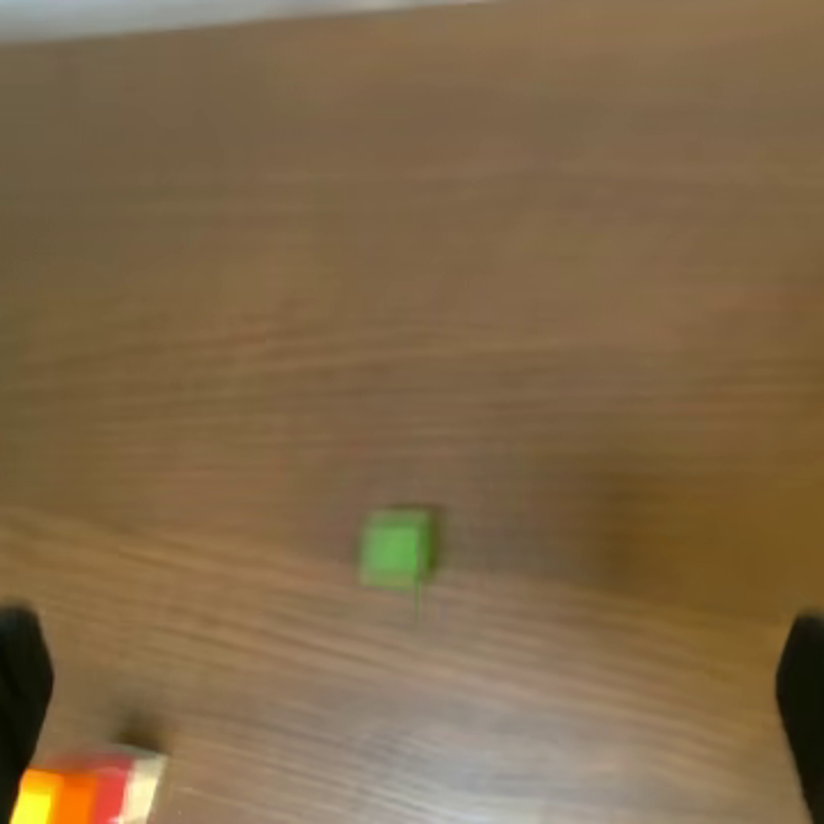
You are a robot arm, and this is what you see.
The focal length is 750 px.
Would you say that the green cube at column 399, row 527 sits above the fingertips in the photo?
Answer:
Yes.
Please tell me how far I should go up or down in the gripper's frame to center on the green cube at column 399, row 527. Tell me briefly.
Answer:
Move the gripper 0.130 m down.
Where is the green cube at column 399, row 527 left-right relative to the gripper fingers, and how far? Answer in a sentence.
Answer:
The side-to-side move that centers the gripper on the green cube at column 399, row 527 is 0.008 m left.
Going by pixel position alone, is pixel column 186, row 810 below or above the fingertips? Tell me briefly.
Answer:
In the picture, pixel column 186, row 810 is below the fingertips.
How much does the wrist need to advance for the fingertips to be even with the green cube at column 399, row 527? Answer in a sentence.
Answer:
The forward distance from the fingertips along the gripper's pointing direction to the green cube at column 399, row 527 is 0.203 m.
